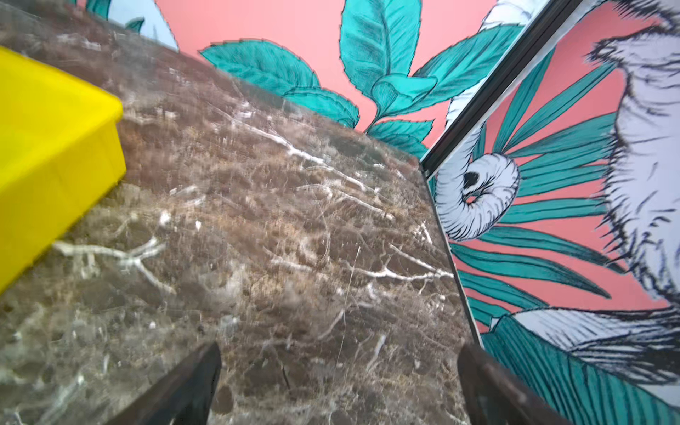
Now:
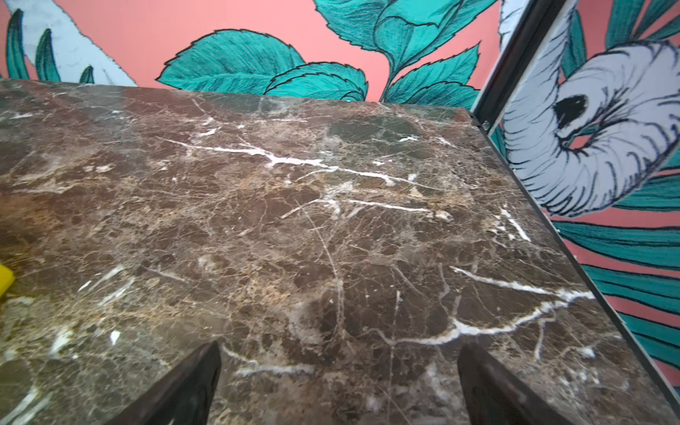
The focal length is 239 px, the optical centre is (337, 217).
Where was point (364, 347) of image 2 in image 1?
[338, 267]
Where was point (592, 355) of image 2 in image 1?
[444, 299]
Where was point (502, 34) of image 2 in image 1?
[447, 120]
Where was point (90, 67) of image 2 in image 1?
[143, 19]
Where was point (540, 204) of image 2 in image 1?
[445, 230]
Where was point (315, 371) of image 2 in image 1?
[313, 270]
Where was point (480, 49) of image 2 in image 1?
[433, 124]
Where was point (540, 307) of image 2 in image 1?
[427, 274]
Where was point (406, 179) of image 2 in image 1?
[373, 189]
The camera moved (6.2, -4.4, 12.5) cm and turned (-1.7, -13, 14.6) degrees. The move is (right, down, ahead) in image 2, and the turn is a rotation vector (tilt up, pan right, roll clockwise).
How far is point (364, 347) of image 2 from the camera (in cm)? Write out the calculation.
In image 1: (338, 267)
Lens distortion: small, but non-square pixels can throw off triangulation
Estimated depth: about 16.1 cm
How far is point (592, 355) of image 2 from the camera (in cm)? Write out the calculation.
In image 1: (444, 299)
Lens distortion: small, but non-square pixels can throw off triangulation
Estimated depth: about 16.8 cm
